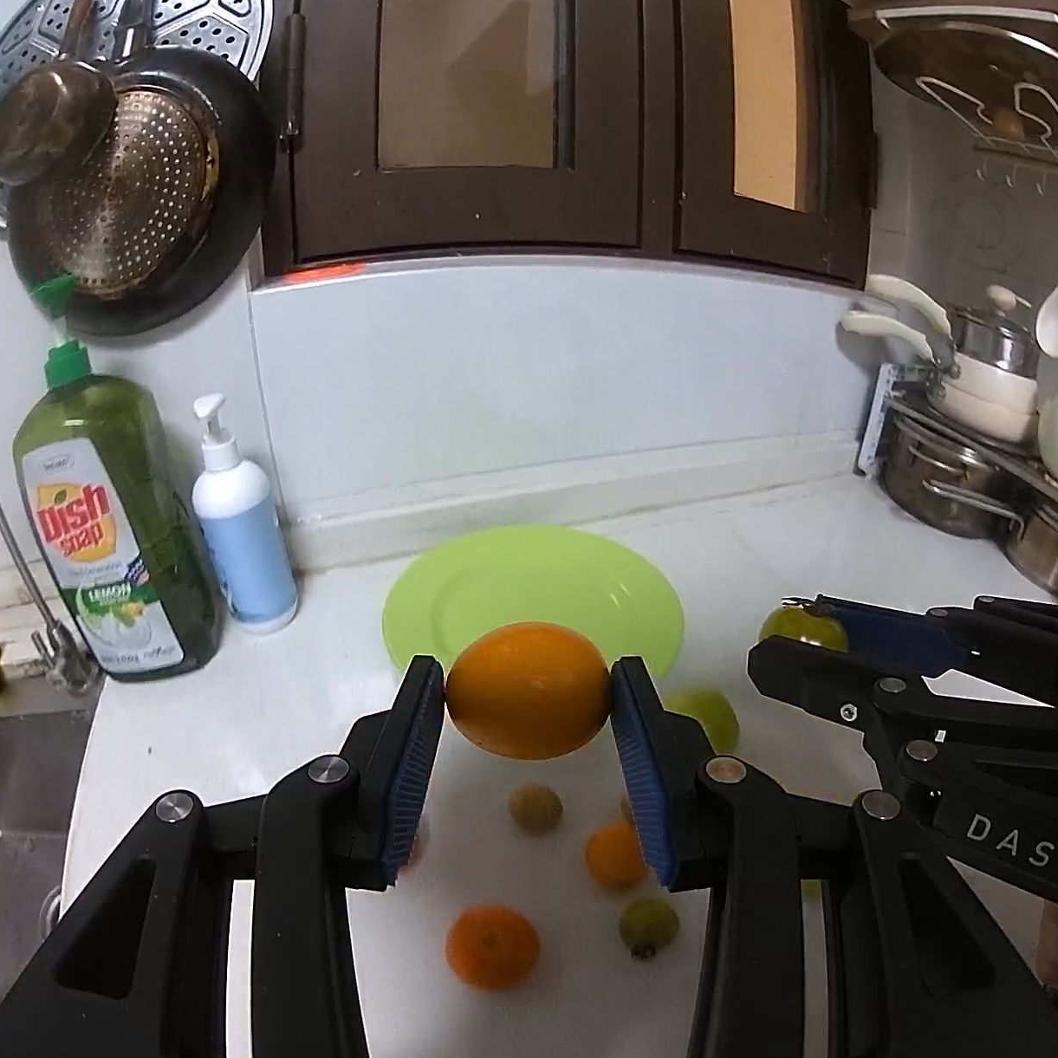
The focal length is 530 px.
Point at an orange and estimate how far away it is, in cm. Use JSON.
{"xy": [529, 701], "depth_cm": 10.6}
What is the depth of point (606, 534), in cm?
51.3
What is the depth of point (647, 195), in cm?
45.6
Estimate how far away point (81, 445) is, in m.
0.230
